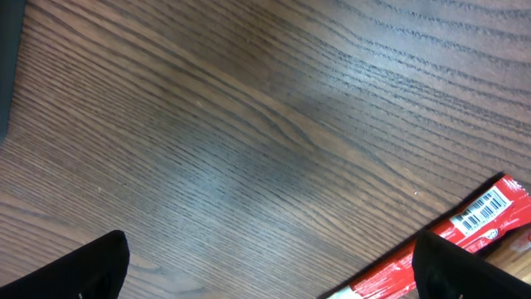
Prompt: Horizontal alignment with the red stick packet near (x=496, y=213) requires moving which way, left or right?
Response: Right.

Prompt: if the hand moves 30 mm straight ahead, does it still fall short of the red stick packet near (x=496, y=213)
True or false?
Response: True.

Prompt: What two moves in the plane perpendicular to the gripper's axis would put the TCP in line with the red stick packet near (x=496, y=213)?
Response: Right: 145 mm, then down: 36 mm.

